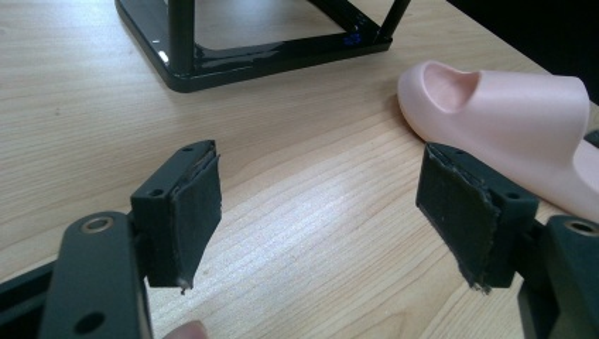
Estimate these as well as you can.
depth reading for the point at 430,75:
27.7 centimetres
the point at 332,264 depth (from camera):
17.8 centimetres
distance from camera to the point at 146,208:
7.2 centimetres
